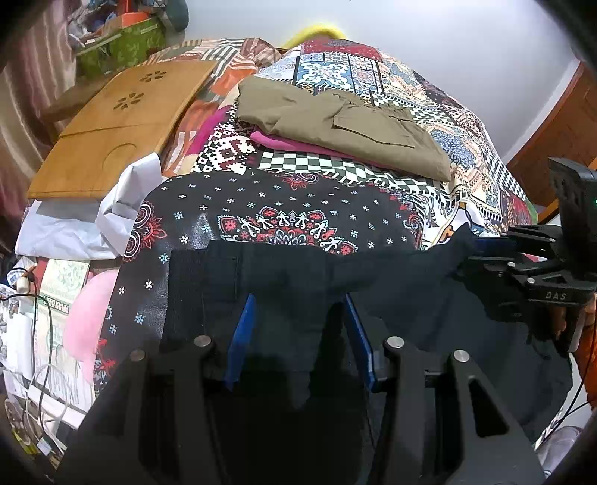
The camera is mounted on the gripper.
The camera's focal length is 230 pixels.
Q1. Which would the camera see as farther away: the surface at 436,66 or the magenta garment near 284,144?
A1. surface at 436,66

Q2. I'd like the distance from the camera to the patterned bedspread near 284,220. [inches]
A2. 7

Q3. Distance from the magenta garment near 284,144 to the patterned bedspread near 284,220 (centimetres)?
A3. 15

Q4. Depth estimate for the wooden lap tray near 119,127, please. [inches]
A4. 12

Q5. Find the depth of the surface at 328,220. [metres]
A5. 0.18

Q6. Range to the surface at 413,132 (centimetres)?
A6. 31

